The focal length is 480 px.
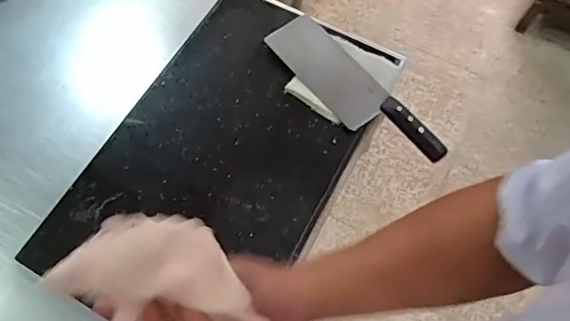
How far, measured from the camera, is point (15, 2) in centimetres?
82.0

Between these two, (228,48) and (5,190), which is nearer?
(5,190)

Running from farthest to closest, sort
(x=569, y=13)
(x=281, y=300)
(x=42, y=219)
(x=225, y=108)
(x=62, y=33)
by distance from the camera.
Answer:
(x=569, y=13)
(x=62, y=33)
(x=225, y=108)
(x=42, y=219)
(x=281, y=300)

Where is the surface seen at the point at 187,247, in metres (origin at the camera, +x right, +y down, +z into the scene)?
(-0.068, 0.060, 0.329)

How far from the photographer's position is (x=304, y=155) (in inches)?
27.49

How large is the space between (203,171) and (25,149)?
0.893 ft

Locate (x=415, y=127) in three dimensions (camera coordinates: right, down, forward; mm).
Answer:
(182, -46, 710)

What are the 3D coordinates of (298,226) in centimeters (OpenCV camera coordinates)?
(1.5, 8.7, 63.8)

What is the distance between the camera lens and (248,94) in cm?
73.0

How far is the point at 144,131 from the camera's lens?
0.68m

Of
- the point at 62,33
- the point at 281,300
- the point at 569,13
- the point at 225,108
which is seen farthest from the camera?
the point at 569,13

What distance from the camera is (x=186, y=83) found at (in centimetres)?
73.2

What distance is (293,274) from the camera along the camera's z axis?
15.25 inches

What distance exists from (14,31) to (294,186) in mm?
554

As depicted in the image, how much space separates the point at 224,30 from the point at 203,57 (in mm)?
59

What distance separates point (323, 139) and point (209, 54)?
228mm

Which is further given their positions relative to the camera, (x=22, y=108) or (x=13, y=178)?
(x=22, y=108)

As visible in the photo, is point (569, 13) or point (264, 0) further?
point (569, 13)

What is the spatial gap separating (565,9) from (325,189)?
1.75 meters

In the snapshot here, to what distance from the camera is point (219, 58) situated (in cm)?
76.1

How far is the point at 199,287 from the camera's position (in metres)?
0.33

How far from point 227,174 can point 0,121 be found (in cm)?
37.1

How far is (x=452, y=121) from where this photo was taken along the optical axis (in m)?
1.87
